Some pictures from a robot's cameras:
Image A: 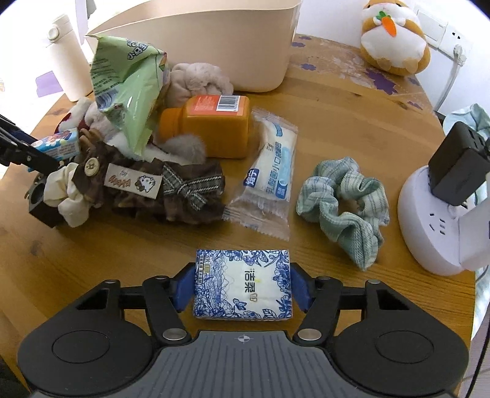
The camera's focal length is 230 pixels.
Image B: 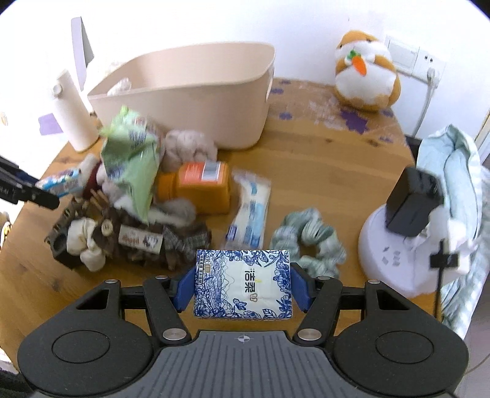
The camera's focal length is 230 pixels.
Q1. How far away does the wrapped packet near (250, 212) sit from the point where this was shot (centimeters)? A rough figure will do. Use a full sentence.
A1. From the lens, the wrapped packet near (250, 212) is about 24 centimetres away.

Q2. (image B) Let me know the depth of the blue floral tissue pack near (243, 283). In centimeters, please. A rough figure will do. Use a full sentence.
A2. The z-distance from the camera to the blue floral tissue pack near (243, 283) is 12 centimetres.

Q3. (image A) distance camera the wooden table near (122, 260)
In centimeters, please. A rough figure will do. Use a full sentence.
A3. Looking through the camera, the wooden table near (122, 260) is about 17 centimetres away.

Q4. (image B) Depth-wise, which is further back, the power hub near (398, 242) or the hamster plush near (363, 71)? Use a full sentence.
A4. When the power hub near (398, 242) and the hamster plush near (363, 71) are compared by camera distance, the farther is the hamster plush.

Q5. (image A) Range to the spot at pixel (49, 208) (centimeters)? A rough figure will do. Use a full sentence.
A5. In camera coordinates, the spot at pixel (49, 208) has a depth of 16 centimetres.

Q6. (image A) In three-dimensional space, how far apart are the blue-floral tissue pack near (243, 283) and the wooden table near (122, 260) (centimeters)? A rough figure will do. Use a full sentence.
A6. The segment joining the blue-floral tissue pack near (243, 283) and the wooden table near (122, 260) has a length of 11 centimetres.

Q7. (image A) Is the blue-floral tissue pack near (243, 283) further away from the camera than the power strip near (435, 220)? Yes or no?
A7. no

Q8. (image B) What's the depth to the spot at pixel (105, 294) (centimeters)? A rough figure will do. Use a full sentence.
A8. The spot at pixel (105, 294) is at a depth of 8 centimetres.

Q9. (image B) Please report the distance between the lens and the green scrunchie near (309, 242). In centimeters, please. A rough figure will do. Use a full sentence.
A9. Measured from the camera, the green scrunchie near (309, 242) is 21 centimetres away.

